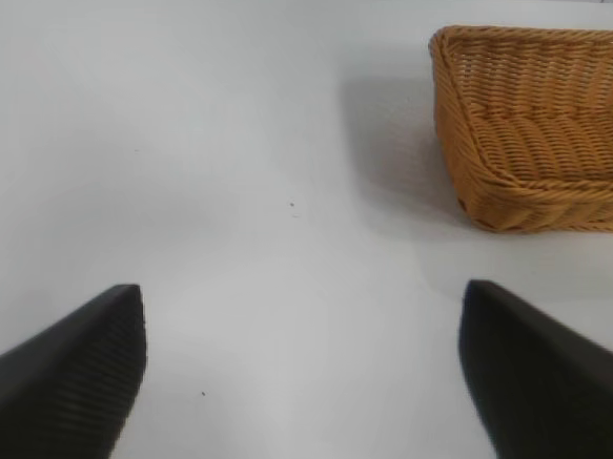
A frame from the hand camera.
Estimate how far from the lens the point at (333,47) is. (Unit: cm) Looks like 59.1 cm.
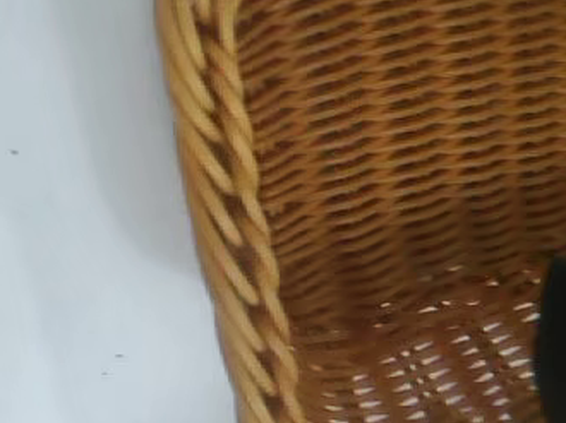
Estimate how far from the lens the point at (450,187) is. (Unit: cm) Looks like 29.0 cm.
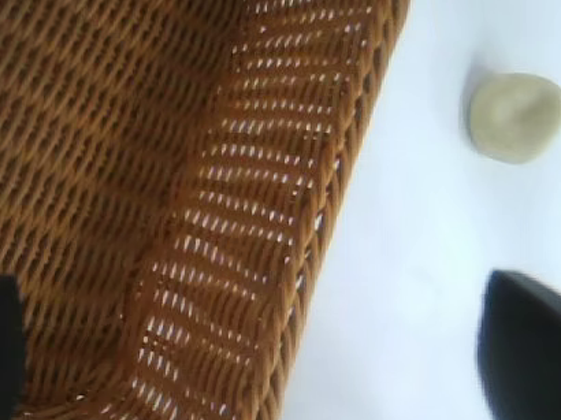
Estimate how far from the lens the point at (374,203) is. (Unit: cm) Looks like 41.1 cm.
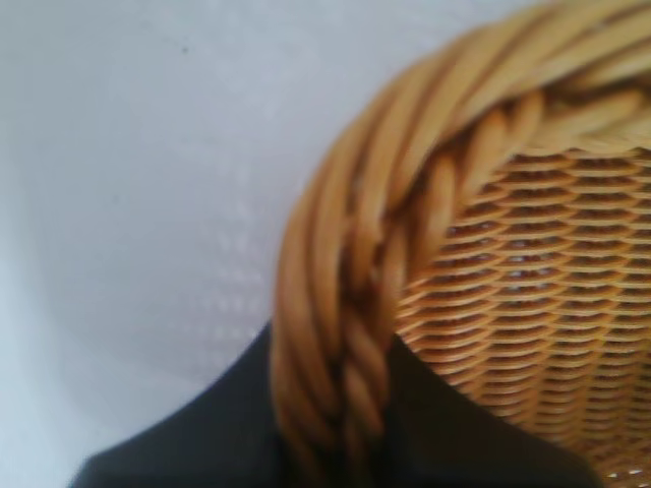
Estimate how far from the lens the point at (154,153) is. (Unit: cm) Looks like 15.1 cm.
